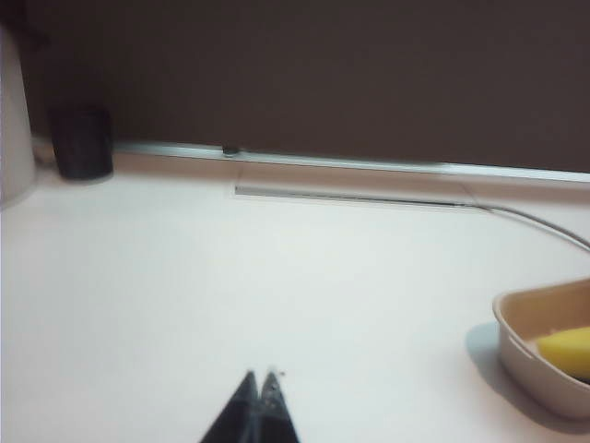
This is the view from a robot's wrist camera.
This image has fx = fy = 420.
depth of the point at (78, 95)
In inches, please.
26.3in.

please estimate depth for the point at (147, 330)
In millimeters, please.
359mm.

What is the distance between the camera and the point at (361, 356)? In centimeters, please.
35.3cm.

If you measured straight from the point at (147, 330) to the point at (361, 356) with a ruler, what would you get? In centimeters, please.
18.4cm.

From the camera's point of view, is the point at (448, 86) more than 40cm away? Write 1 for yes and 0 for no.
1

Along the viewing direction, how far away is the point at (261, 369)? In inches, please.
13.1in.

